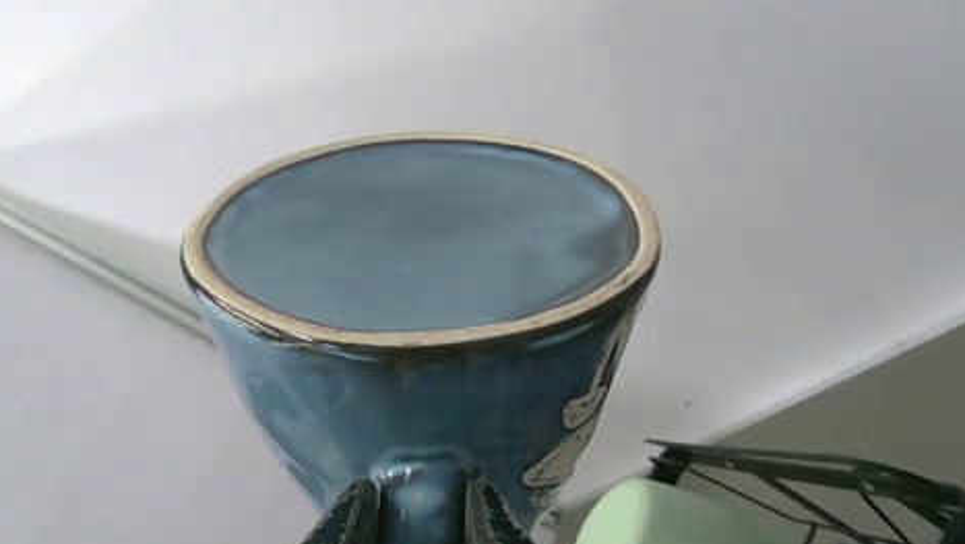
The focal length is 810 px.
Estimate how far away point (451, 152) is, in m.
0.189
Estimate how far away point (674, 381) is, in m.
0.858
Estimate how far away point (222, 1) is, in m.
0.669
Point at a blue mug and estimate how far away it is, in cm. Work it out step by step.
Pixel: (418, 298)
Edges: (295, 475), (634, 317)
Size in pixels = √((634 − 295)² + (475 − 317)²) = 374 px
True size ≈ 7.2 cm
Depth = focal length × true size / size in pixels = 810 × 7.2 / 374 = 15.6 cm
